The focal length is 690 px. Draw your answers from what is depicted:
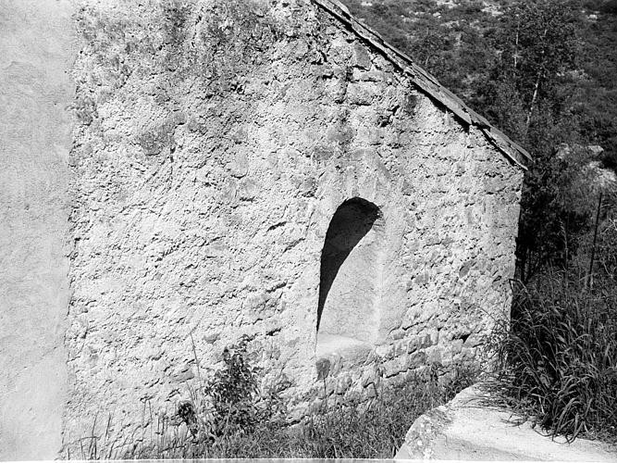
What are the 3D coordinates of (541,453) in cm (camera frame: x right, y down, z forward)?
(139, 133, 411)

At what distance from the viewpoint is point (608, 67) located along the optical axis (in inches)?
967

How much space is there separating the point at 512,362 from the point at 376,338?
117cm

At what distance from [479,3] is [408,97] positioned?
2550 cm

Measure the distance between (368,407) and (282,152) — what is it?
90.1 inches

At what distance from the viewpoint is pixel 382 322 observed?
5.75 metres

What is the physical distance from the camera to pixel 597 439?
4237 mm

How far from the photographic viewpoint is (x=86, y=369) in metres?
4.05

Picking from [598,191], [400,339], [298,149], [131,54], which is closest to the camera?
[131,54]

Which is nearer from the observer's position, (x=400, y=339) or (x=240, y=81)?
(x=240, y=81)

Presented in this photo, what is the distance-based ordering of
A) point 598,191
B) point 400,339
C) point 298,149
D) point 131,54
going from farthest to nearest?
1. point 598,191
2. point 400,339
3. point 298,149
4. point 131,54

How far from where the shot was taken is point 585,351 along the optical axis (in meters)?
4.53

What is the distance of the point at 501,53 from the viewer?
1905 cm

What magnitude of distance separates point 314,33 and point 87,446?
320 cm

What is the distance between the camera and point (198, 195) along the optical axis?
4500 mm

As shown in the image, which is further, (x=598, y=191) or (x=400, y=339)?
(x=598, y=191)

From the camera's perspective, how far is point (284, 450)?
15.6 feet

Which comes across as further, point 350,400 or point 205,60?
point 350,400

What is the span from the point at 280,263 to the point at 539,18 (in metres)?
15.2

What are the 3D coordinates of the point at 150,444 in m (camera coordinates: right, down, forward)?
(-1.01, 1.36, 4.39)

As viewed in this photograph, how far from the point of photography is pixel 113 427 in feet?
13.8

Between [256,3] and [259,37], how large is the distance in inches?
9.4

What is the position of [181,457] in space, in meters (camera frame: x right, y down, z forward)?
(-0.83, 1.47, 4.46)
